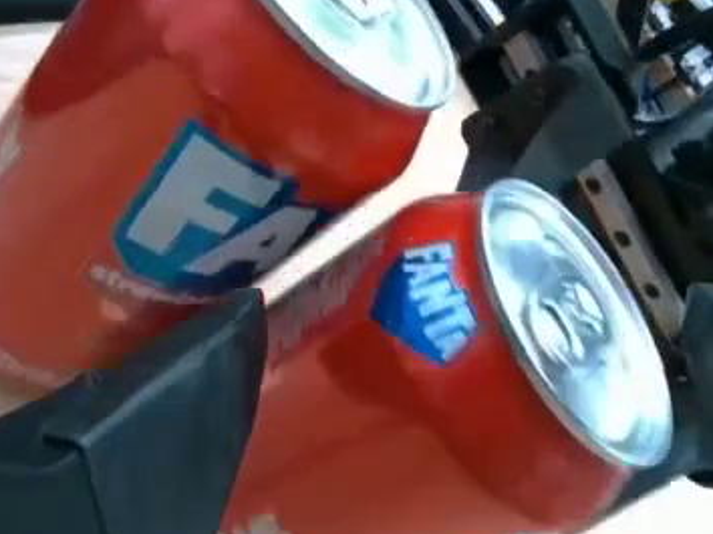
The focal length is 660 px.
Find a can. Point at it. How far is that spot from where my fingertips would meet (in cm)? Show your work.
Where the fingertips would meet: pixel (472, 329), depth ~ 10.9 cm
Can: pixel (240, 81), depth ~ 9.9 cm
Forward = object depth - fingertip depth = 9.9 - 10.9 = -1.0 cm
Right of the fingertips ~ -3.6 cm
Down from the fingertips ~ -3.9 cm
Distance = sqrt(forward**2 + right**2 + down**2) = sqrt((-1.0)**2 + (-3.6)**2 + (-3.9)**2) = 5.4 cm
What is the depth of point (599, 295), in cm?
12.6
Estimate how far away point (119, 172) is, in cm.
11.2
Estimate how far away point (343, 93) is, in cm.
10.4
